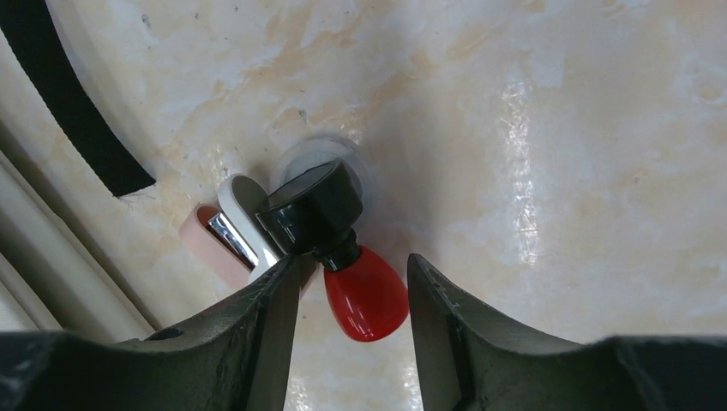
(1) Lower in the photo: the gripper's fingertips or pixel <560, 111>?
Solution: The gripper's fingertips are lower in the photo.
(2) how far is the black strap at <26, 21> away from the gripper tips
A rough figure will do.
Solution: Something like 7 inches.
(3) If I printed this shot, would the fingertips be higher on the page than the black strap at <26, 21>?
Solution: No.
